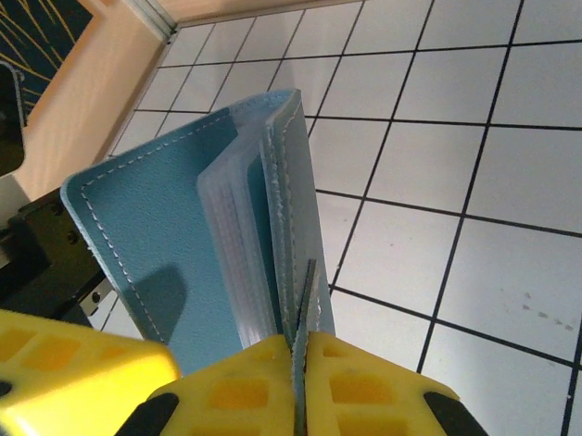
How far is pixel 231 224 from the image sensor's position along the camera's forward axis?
8.8cm

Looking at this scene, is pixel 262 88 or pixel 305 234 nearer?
pixel 305 234

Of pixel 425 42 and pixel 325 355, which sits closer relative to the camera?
pixel 325 355

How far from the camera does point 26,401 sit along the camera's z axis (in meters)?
0.08

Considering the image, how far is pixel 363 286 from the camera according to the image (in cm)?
35.4

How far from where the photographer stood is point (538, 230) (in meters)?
0.30

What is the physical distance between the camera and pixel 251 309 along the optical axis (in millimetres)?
95

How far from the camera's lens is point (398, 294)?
337 mm

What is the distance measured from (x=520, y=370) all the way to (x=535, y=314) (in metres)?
0.04

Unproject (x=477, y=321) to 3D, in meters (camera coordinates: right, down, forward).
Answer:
(0.154, 0.085, 0.299)

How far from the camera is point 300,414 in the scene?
6.2 centimetres

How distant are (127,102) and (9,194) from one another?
0.68 m

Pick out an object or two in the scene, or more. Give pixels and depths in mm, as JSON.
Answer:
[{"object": "holder", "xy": [160, 226], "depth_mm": 109}]

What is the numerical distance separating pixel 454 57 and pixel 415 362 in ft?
1.08

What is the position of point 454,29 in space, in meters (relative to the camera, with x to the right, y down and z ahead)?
(0.191, -0.221, 0.426)

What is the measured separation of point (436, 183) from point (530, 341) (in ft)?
0.52

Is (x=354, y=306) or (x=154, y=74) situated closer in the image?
(x=354, y=306)

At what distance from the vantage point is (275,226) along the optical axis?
0.09 m
